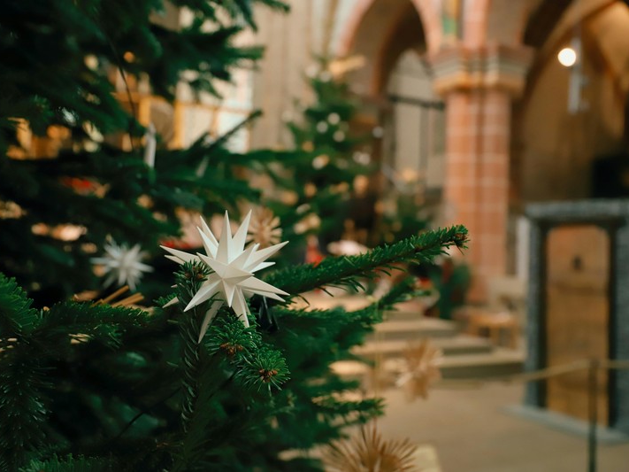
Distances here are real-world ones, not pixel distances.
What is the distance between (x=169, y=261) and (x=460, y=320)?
792 centimetres

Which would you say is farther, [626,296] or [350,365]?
[350,365]

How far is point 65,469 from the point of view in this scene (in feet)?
1.91

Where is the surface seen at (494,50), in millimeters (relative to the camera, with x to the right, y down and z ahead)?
(2759, -2825, 8945)

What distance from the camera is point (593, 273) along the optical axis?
499cm

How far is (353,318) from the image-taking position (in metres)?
0.91

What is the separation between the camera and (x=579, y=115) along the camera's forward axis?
1414 centimetres

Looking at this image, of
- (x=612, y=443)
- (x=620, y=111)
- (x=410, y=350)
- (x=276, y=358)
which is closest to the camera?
(x=276, y=358)

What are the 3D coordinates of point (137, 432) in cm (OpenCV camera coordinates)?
(-32, 36, 108)

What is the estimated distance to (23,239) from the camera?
128cm

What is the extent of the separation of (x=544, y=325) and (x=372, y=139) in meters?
7.81

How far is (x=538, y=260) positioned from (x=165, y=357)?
5.03 metres

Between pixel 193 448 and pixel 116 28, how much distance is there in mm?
908

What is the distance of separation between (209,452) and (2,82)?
2.19 ft

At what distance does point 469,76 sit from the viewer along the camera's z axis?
9.22m

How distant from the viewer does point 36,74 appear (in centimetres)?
101

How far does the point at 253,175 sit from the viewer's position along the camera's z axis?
10.8m

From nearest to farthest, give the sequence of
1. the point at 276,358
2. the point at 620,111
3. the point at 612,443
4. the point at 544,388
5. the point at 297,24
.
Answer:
the point at 276,358
the point at 612,443
the point at 544,388
the point at 297,24
the point at 620,111

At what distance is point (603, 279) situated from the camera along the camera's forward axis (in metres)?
4.90

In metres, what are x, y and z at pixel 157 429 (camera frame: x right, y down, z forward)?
(-0.28, 0.35, 1.07)

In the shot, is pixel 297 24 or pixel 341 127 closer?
pixel 341 127

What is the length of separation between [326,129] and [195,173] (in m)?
8.29

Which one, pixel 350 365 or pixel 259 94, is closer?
pixel 350 365
